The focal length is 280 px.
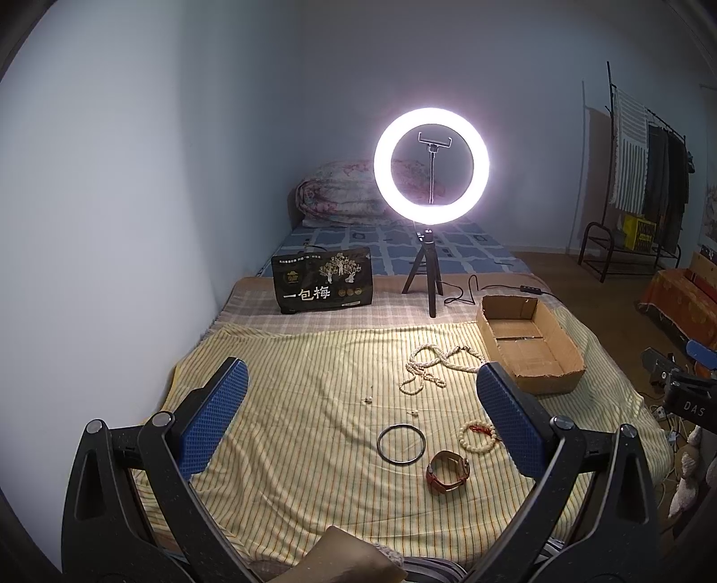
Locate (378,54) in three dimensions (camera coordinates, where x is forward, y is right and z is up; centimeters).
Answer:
(132.0, 12.5, 146.3)

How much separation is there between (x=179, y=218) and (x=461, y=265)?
872 millimetres

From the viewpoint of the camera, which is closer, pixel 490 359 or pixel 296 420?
pixel 296 420

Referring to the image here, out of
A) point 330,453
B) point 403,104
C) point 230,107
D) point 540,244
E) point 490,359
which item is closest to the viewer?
point 330,453

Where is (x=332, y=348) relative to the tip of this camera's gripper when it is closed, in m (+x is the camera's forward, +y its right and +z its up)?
(0.413, -0.053, -0.095)

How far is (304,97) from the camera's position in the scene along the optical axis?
4.820 feet

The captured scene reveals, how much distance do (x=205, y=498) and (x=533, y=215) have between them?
92.31 inches

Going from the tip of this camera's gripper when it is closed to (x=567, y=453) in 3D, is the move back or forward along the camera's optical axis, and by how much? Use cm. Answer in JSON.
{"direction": "back", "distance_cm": 8.3}

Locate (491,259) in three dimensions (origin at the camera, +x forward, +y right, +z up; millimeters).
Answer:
(978, 508, 91)

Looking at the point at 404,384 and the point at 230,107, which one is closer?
the point at 404,384

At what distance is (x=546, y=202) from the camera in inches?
68.34

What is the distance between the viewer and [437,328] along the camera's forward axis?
1.925 feet

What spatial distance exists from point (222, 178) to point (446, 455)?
80.7 cm

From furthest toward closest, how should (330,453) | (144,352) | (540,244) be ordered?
(540,244), (144,352), (330,453)

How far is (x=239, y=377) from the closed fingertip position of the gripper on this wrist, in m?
0.06

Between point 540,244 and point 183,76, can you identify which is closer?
point 183,76

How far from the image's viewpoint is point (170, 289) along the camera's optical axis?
46.3 cm

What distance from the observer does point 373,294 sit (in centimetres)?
74.1

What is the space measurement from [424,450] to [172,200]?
0.64 metres

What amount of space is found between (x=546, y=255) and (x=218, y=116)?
2.30 m

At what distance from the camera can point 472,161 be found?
20.98 inches

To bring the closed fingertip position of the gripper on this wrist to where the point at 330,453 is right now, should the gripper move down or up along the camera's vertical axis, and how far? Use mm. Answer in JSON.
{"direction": "down", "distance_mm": 207}

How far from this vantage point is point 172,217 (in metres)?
0.46

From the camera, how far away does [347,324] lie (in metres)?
0.62

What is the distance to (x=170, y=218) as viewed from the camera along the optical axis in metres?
0.45

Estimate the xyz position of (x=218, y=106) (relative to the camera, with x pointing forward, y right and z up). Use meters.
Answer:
(0.567, -0.384, 0.484)

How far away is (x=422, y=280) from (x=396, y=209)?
0.30m
